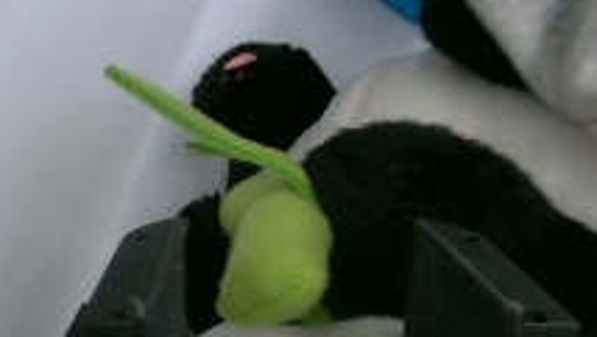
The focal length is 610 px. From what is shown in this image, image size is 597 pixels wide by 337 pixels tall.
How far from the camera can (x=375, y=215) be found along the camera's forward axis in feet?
0.396

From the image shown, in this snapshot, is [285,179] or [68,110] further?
[68,110]

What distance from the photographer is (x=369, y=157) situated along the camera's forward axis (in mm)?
128

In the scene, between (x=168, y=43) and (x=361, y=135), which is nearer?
(x=361, y=135)

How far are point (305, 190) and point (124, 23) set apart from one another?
0.560 feet

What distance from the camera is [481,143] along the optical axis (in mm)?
126

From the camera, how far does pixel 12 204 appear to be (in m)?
0.219

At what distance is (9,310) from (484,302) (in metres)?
0.182

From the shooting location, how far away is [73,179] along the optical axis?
230 millimetres

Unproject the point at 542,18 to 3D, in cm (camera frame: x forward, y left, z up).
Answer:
(12.3, -4.6, 2.8)

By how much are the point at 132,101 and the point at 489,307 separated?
0.205 meters

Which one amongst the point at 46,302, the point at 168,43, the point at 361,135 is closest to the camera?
the point at 361,135

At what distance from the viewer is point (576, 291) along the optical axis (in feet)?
0.339

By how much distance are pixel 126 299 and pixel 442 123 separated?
0.083 metres

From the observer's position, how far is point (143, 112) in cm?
25.0

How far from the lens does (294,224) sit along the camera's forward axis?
11.8 cm

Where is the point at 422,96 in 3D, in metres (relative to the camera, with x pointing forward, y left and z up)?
(0.138, -0.027, 0.016)

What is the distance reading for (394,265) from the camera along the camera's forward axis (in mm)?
110

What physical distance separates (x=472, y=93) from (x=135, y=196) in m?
0.144

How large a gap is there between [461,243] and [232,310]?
4.4cm

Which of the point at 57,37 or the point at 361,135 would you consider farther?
the point at 57,37

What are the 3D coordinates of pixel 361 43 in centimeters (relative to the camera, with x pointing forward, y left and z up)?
(29.7, -2.9, 5.9)

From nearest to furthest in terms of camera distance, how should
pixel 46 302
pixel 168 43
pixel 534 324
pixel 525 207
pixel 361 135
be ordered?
pixel 534 324, pixel 525 207, pixel 361 135, pixel 46 302, pixel 168 43
